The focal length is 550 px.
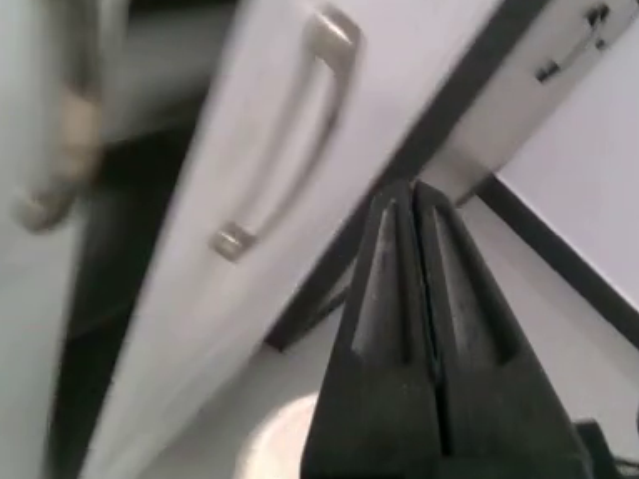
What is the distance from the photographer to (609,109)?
3.458ft

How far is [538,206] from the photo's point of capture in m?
1.22

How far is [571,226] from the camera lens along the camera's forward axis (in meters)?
1.21

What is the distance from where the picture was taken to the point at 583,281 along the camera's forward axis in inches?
47.80

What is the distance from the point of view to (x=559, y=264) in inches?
48.57
